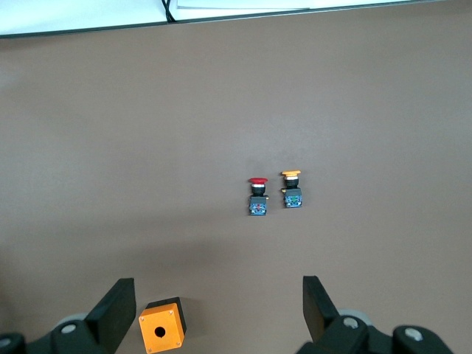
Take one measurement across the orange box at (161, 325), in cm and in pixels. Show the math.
Real span ≈ 8.5 cm
Opposite edges: (141, 330), (184, 321)
Apparent span = √((184 - 141)² + (330 - 321)²) = 44 px
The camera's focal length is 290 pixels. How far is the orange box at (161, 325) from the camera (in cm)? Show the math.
Depth = focal length × real span / apparent span = 290 × 8.5 / 44 = 56.0 cm
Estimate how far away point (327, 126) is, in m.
0.618
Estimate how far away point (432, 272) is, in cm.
62.4
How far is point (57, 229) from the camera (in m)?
0.624
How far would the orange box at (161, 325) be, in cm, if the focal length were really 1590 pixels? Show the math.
Depth = focal length × real span / apparent span = 1590 × 8.5 / 44 = 307.2 cm
